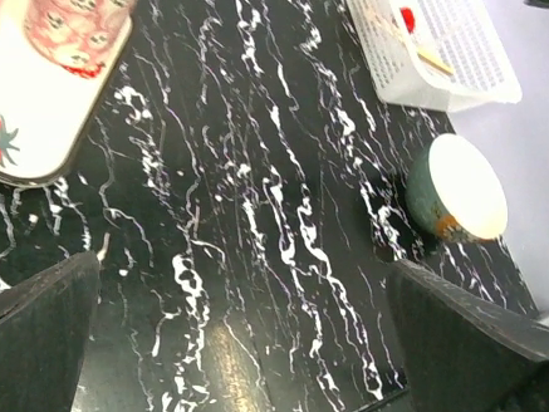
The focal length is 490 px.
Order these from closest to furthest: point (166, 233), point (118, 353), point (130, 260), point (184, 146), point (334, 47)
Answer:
point (118, 353)
point (130, 260)
point (166, 233)
point (184, 146)
point (334, 47)

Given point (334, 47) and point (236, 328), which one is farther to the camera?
point (334, 47)

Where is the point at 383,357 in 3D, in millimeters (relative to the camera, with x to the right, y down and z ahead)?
(126, 175, 572)

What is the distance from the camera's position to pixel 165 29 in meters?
0.575

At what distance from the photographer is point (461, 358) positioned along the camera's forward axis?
102 mm

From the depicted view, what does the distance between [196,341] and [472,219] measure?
40.6cm

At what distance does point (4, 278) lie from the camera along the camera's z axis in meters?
0.382

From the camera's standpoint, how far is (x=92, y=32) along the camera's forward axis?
17.11 inches

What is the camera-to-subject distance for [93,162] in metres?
0.461

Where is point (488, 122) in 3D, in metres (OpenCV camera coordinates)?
(0.378, -0.148, 0.882)

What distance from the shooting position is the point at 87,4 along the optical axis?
40.3 centimetres

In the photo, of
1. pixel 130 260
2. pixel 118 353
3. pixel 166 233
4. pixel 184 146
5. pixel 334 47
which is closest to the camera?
pixel 118 353

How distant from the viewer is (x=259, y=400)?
1.530ft

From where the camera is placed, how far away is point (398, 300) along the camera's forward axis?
0.465 ft

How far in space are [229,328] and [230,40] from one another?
0.367 m

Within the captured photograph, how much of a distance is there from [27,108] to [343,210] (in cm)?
37.9

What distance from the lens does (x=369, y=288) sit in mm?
602

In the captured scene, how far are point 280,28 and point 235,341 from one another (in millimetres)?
447

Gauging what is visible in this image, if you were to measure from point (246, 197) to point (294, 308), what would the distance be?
132mm

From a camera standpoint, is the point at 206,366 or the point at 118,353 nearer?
the point at 118,353

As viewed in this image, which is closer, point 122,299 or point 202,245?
point 122,299

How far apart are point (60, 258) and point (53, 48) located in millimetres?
201

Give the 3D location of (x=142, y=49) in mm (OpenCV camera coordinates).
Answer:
(-149, -177, 544)
